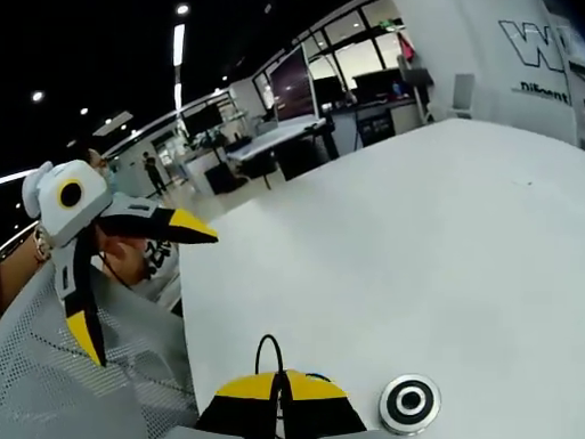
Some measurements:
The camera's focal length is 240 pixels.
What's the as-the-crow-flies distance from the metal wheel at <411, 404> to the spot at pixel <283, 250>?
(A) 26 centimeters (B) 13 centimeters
(A) 26 centimeters
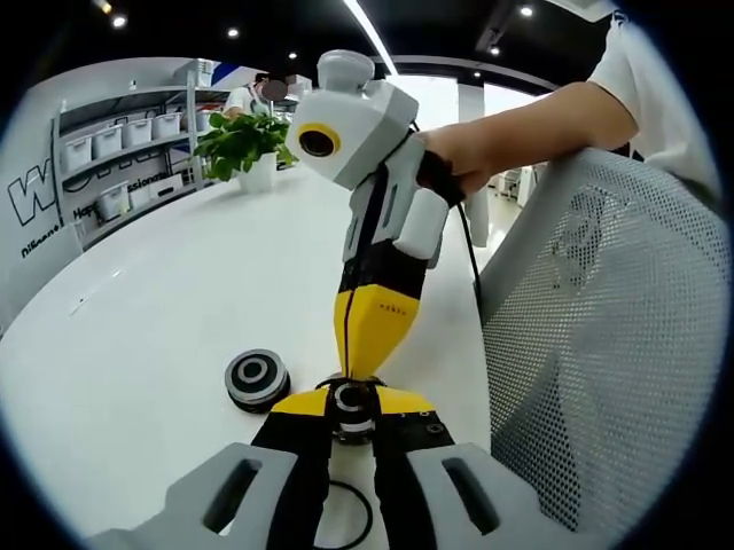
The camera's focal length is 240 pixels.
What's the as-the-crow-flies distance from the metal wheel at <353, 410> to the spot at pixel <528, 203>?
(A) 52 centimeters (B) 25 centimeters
(B) 25 centimeters
